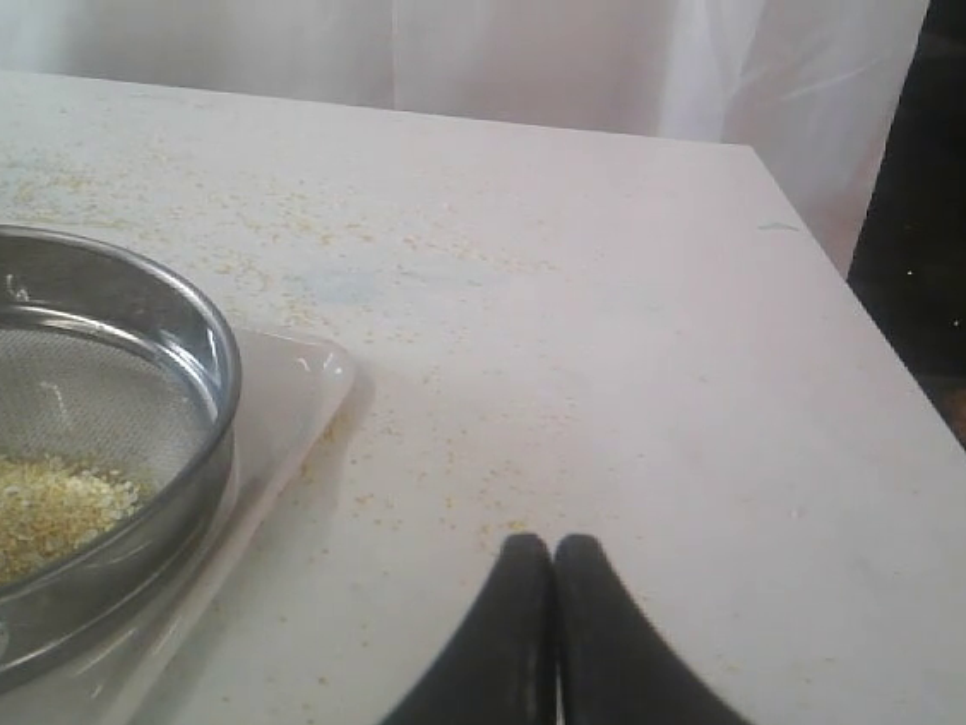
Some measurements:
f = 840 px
gripper has to go left to reach the sieve near (196,350)? Return a boolean.
Answer: true
What is the projected distance from the fingertips to the grains near (50,508) along the approach direction? Use a full sentence.
Answer: Moving straight along its axis, the tool tip reaches the level of the grains near (50,508) after 177 millimeters.
Are the gripper fingertips closer than 200 millimeters to the tray near (307,386)? Return a boolean.
Answer: false
Which way is the grains near (50,508), left or right of the gripper jaws? Use a full sentence.
Answer: To line up with the grains near (50,508), the gripper must shift left.
How much approach distance remains between the fingertips and the sieve near (196,350)? Use a full sentence.
Answer: Moving straight along its axis, the tool tip reaches the level of the sieve near (196,350) after 250 millimeters.
